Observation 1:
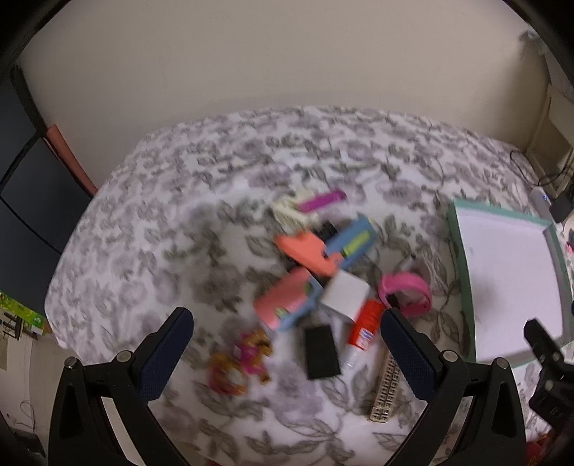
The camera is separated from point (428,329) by 19.5 cm.
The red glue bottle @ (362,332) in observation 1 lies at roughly 19.4 cm from the camera.
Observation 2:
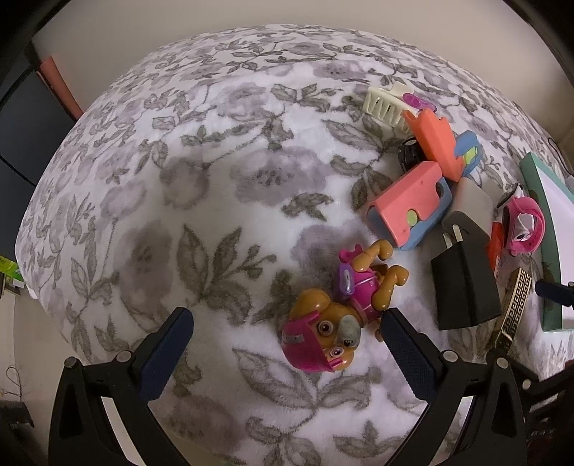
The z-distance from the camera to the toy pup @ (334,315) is 10.1 cm.
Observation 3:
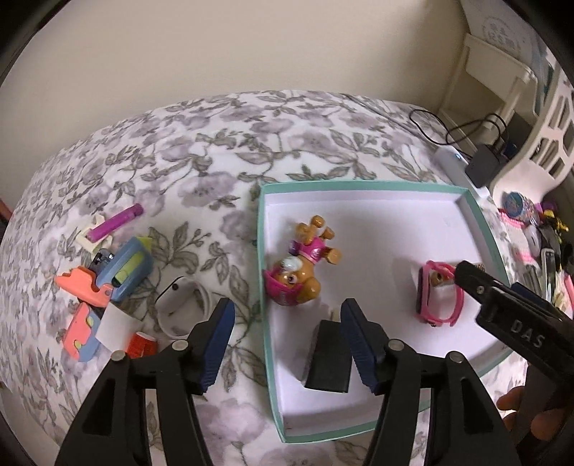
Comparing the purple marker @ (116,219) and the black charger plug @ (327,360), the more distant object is the purple marker.
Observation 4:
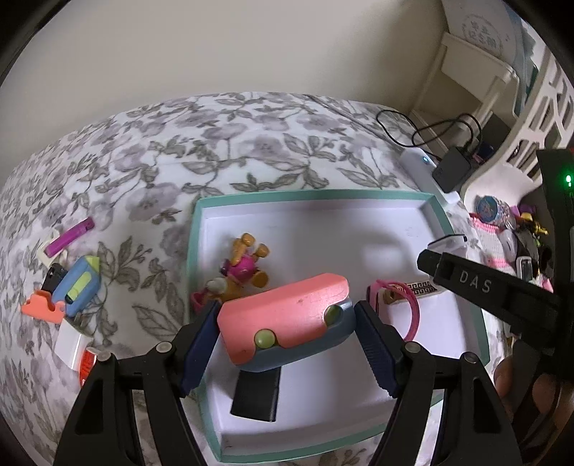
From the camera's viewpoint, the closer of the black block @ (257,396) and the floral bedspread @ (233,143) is the black block.
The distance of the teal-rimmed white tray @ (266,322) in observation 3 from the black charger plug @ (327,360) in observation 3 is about 5.6 cm.
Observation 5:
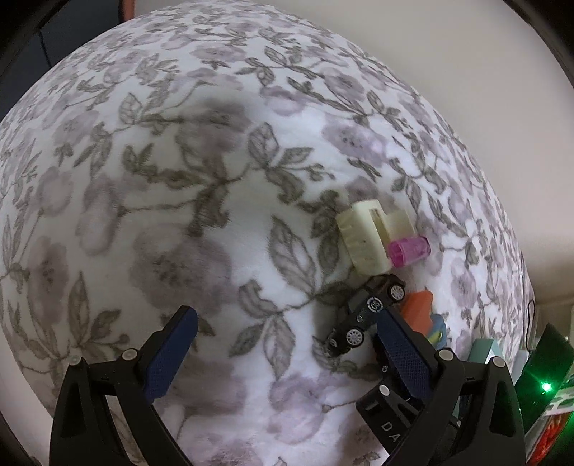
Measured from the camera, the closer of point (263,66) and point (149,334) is point (149,334).
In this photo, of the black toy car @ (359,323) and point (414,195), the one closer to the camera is the black toy car @ (359,323).
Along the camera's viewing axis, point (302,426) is 12.4 cm out.
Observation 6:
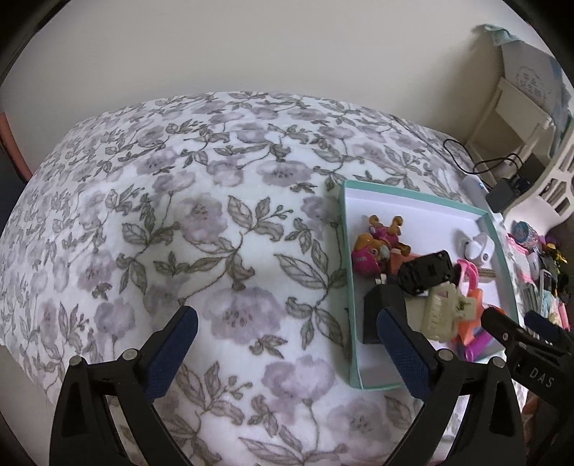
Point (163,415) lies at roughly 14.1 cm from the camera.
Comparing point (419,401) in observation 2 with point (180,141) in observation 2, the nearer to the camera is point (419,401) in observation 2.
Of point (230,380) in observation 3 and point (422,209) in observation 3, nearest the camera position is point (230,380) in observation 3.
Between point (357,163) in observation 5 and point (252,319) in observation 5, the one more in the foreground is point (252,319) in observation 5.
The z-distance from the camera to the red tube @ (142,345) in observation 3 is 15.0 cm.
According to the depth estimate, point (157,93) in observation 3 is 36.0 cm from the camera.
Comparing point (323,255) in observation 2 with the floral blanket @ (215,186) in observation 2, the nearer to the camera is point (323,255) in observation 2.
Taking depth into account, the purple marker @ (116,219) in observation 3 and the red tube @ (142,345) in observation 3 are 15.5 cm apart.
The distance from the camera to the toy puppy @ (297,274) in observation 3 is 16.5 cm.
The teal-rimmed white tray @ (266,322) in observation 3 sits 16.3 cm from the camera.
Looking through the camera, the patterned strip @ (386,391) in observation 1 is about 16.5 cm away.
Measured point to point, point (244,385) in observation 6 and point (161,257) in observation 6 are 16.3 cm apart.
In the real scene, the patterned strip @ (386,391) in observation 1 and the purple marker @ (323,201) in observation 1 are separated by 23.5 cm, point to point.
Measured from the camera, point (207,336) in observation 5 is 12.5 cm away.
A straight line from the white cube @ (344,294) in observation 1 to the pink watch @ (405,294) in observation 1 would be 6.5 cm long.
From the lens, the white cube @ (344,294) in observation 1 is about 21.1 cm away.
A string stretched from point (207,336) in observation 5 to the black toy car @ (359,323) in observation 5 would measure 9.5 cm.
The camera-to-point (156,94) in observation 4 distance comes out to 33.6 cm.
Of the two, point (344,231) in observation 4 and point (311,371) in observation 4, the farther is point (344,231) in observation 4.
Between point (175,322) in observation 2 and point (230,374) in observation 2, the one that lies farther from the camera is point (230,374) in observation 2.
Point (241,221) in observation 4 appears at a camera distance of 22.3 cm.
